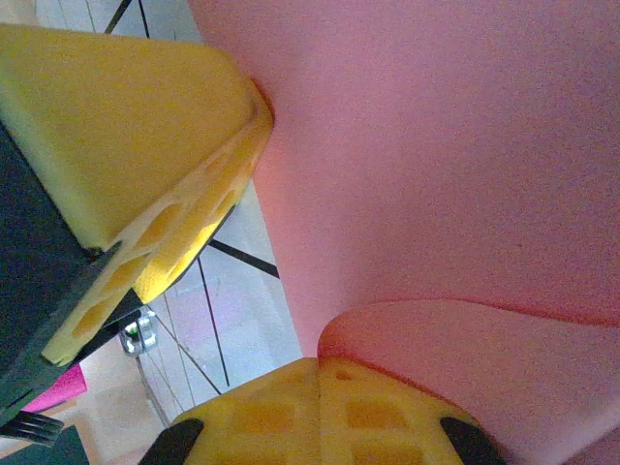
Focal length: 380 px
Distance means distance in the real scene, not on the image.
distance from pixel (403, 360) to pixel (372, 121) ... 4.8 centimetres
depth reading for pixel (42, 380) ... 7.1 centimetres
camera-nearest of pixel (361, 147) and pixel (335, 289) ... pixel (361, 147)
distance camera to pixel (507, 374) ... 5.9 centimetres
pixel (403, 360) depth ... 7.8 centimetres
